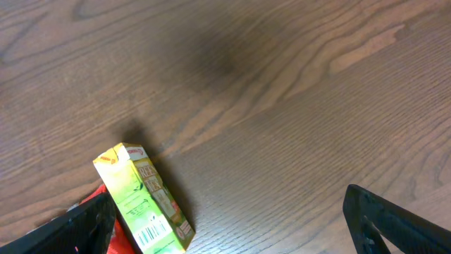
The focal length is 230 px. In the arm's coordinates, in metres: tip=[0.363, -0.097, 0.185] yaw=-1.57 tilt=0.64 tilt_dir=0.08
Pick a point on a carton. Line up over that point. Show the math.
Carton: at (162, 230)
Spot straight below the gripper: (233, 186)
Error right in the picture: about -0.069 m
Error up in the picture: about -0.041 m
Picture right, in the arm's axes = (cos(yaw), sin(yaw)) = (cos(-1.57), sin(-1.57)) = (0.001, -1.000)
Picture up, in the arm's axes = (-sin(yaw), cos(yaw)) = (1.000, 0.001)
Move = error right * picture right + error up * picture up = -0.069 * (0.001, -1.000) + (-0.041) * (1.000, 0.001) = (-0.041, 0.069) m
New position = tip + move = (0.363, -0.097) + (-0.041, 0.069) = (0.322, -0.028) m
Distance to move = sqrt((-0.041)^2 + 0.069^2) = 0.080 m
Lined up to begin with (within 0.02 m)? 0.080 >= 0.02, so no
